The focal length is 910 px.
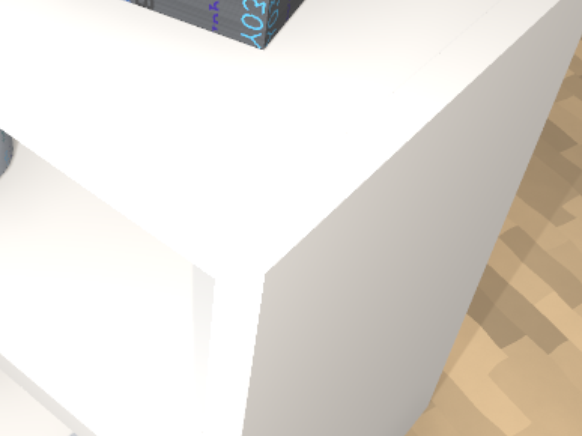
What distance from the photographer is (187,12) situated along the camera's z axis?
28.6 centimetres

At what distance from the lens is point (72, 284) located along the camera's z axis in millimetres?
411

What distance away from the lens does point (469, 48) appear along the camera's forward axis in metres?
0.296

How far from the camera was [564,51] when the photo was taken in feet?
1.221

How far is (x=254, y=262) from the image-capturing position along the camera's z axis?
0.225 meters

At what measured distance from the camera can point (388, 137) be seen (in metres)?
0.262

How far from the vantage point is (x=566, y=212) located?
2.397 feet

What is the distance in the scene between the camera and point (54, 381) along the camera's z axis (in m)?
0.377

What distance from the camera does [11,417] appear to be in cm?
53.8
